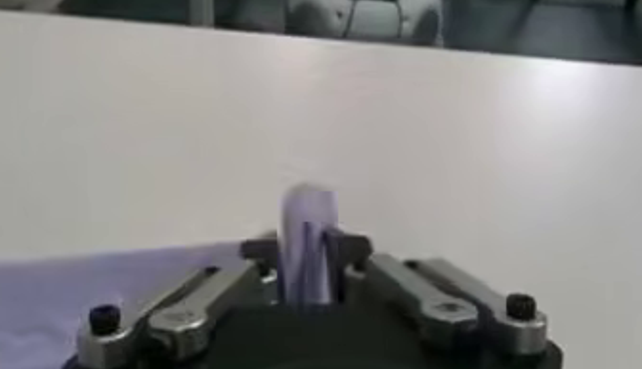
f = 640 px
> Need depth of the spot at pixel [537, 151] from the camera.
around 0.416 m
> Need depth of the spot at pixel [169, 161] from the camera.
around 0.373 m
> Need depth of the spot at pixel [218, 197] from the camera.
around 0.350 m
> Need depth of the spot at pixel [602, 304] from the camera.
around 0.309 m
